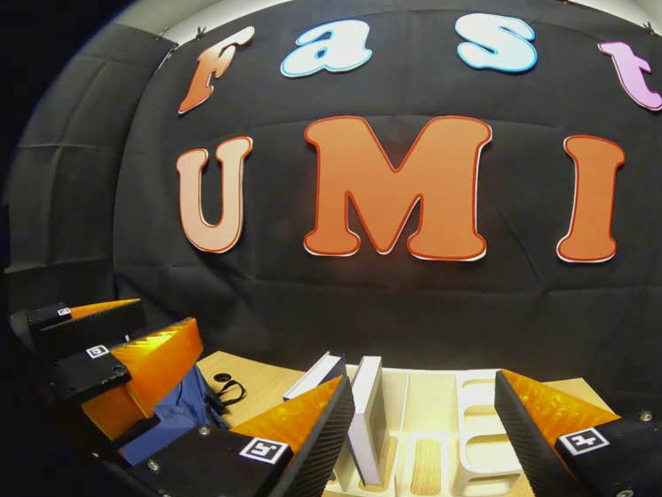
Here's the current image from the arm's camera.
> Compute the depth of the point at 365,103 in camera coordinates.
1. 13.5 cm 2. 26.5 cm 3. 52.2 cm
3. 52.2 cm
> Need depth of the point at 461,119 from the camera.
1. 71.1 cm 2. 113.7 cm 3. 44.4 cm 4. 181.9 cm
3. 44.4 cm
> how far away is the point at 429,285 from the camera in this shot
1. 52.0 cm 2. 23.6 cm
1. 52.0 cm
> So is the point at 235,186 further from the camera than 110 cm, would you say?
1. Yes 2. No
2. No
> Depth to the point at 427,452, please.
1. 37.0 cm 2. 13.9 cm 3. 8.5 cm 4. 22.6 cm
1. 37.0 cm
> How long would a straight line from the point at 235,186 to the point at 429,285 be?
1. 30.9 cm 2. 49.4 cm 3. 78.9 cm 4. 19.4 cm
2. 49.4 cm
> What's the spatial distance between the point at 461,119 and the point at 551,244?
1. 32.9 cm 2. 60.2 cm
1. 32.9 cm
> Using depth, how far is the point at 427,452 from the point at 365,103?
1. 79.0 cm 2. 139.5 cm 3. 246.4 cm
1. 79.0 cm
